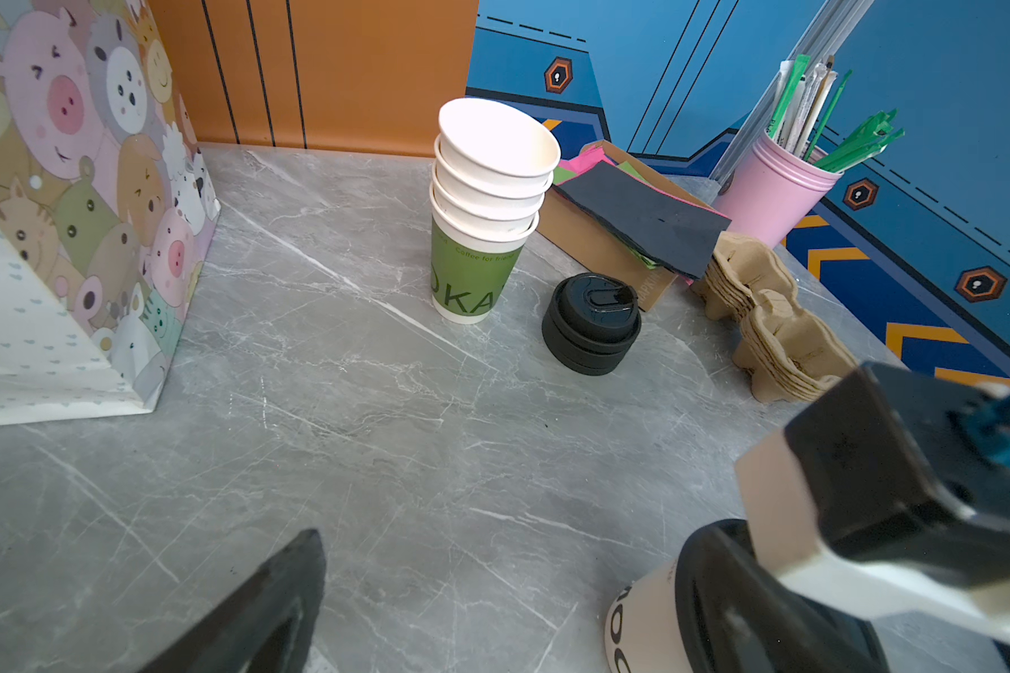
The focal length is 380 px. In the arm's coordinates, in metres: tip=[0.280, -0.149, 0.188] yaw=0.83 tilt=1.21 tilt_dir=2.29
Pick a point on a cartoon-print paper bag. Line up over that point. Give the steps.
Cartoon-print paper bag: pixel (100, 206)
Going straight down, the gripper lands at: (423, 635)
Offset right in the image ≈ -0.201 m
Offset up in the image ≈ 0.156 m
Image right, in the arm's axes = (cos(yaw), sin(yaw)) = (cos(0.83), sin(0.83)) = (0.675, 0.738)
Image up, in the arm's axes = (-sin(yaw), cos(yaw)) = (-0.738, 0.675)
Move = offset right × image right + offset up × image up = -0.201 × (0.675, 0.738) + 0.156 × (-0.738, 0.675) = (-0.251, -0.043) m
Target = tip + move = (0.280, -0.149) + (-0.251, -0.043) = (0.029, -0.192) m
Length of the move = √((-0.251)² + (-0.043)²) = 0.255 m
Lined up to begin with (within 0.02 m)? 0.255 ≥ 0.02, so no
